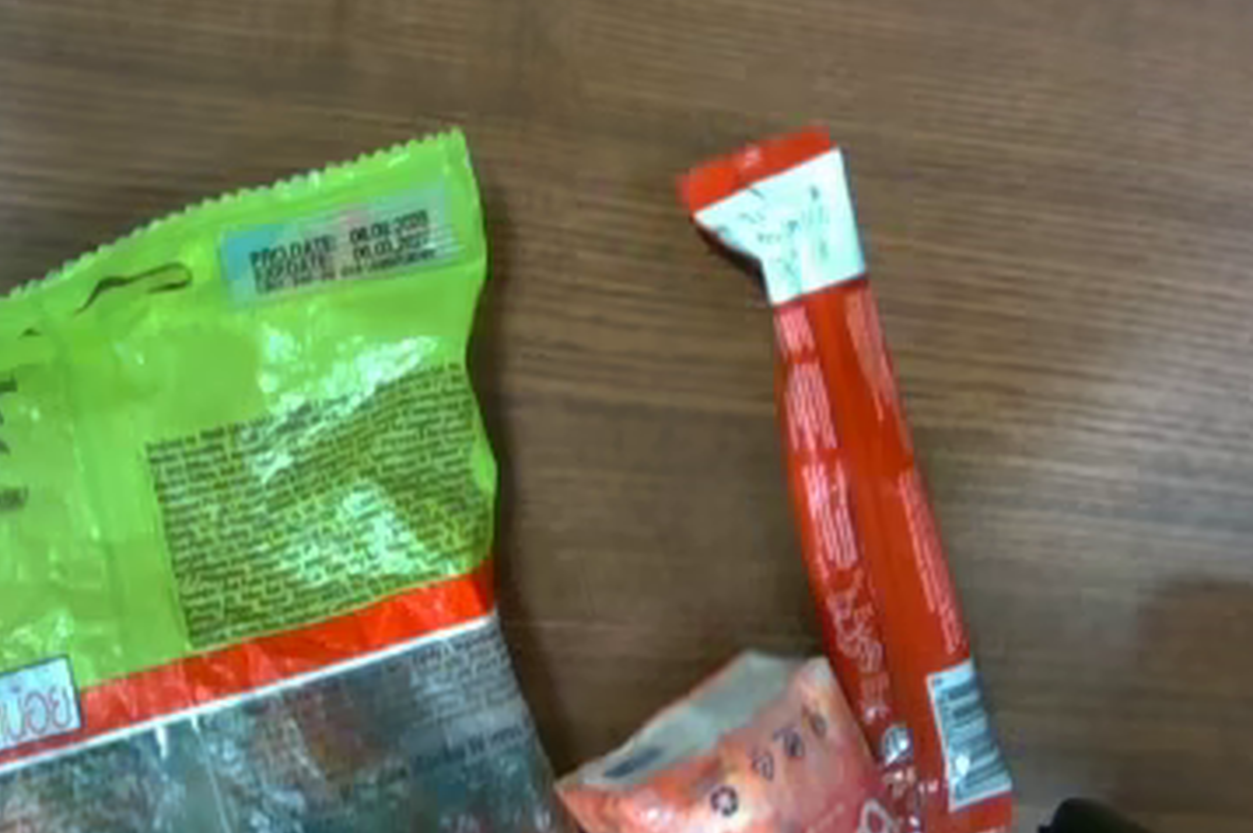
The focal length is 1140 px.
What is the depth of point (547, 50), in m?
0.228
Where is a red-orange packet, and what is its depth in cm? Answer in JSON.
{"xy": [764, 197], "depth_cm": 22.0}
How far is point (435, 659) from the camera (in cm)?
19.4
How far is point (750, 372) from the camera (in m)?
0.236
